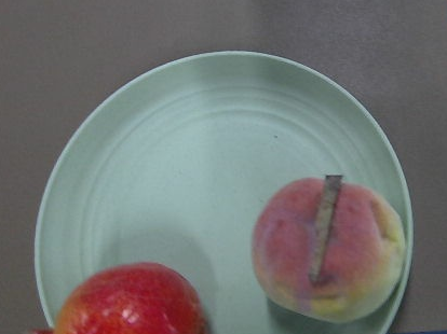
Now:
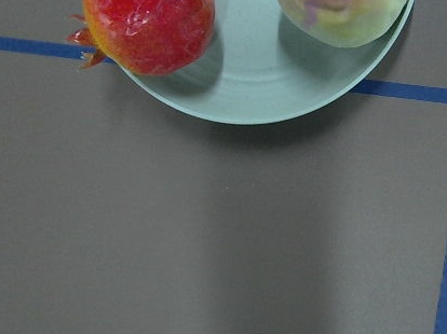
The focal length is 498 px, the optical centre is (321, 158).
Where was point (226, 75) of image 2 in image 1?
out of view
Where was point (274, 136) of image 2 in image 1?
out of view
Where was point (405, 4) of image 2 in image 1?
[404, 262]
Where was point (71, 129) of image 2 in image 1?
out of view
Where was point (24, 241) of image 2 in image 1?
out of view
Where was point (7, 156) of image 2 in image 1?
out of view
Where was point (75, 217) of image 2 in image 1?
out of view
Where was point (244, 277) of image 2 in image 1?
out of view
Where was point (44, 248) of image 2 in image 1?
out of view
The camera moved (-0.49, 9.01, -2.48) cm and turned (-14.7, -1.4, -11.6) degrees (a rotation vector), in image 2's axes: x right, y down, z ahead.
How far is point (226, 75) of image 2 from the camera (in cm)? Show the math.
Same point in image 1: out of view, so can't triangulate
Depth: about 35.3 cm
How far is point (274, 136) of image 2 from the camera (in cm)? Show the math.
Same point in image 1: out of view, so can't triangulate
Depth: about 36.0 cm
